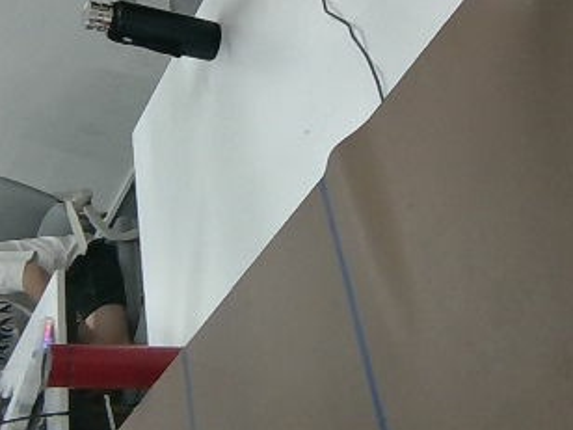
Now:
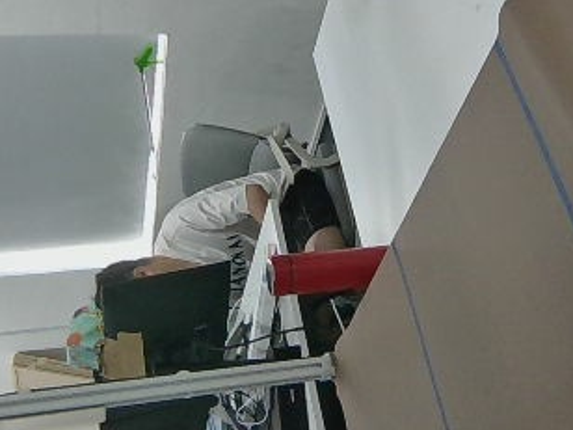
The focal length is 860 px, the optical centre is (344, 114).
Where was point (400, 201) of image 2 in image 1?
[197, 304]
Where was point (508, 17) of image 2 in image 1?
[337, 161]
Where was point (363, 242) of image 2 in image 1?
[150, 336]
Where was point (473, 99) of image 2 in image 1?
[290, 229]
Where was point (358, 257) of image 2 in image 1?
[142, 356]
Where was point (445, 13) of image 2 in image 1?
[275, 130]
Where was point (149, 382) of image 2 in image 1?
out of view
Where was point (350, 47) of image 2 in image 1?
[173, 136]
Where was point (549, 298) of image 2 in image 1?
out of view
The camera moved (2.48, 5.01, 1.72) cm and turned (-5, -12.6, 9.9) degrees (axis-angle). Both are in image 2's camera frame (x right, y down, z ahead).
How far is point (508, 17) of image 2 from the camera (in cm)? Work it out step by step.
Match in image 1: (337, 161)
Lens distortion: small
Corrected for the turn = (337, 161) rotated by (5, 12.6, -9.9) degrees = (530, 70)
Parallax in y = 70 - 17 = 53 px
Pixels from centre = 70 - 114 = -44 px
Depth = (focal length * move down - pixels from centre * move ahead) / parallax = (860 * 5.01 - (-44) * 1.72) / 53 = (4308.6 - (-75.68)) / 53 = 4384.28 / 53 = 82.7 cm
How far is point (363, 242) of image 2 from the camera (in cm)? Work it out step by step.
Match in image 1: (150, 336)
Lens distortion: small
Corrected for the turn = (150, 336) rotated by (5, 12.6, -9.9) degrees = (376, 267)
Parallax in y = 267 - 242 = 25 px
Pixels from centre = 267 - 114 = 153 px
Depth = (focal length * move down - pixels from centre * move ahead) / parallax = (860 * 5.01 - 153 * 1.72) / 25 = (4308.6 - 263.16) / 25 = 4045.44 / 25 = 161.8 cm
